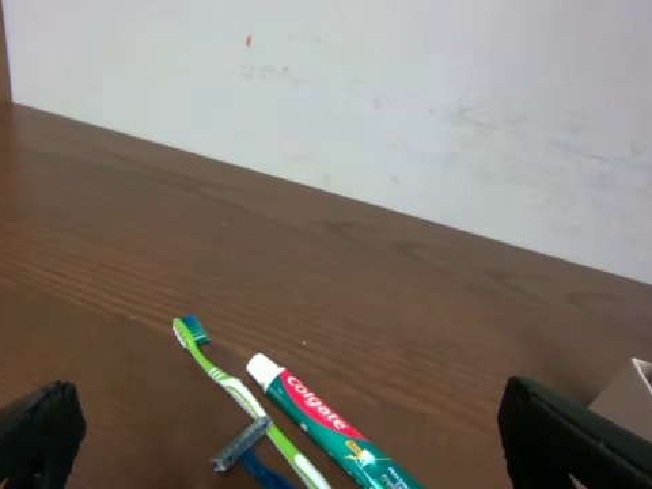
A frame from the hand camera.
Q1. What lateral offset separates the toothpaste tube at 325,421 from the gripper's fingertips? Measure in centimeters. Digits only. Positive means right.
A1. 2.8

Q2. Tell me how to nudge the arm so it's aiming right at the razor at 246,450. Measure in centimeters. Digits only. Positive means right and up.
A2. -2.0, -15.1

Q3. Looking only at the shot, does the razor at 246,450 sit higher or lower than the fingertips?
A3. lower

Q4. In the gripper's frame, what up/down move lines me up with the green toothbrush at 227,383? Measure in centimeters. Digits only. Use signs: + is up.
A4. -14.1

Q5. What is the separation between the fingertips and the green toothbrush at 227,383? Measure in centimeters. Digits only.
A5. 21.2

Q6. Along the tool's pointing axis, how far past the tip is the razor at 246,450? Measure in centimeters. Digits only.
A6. 11.0

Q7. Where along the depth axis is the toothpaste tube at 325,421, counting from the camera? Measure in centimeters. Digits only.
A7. 27.2

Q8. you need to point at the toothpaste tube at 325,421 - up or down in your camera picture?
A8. down

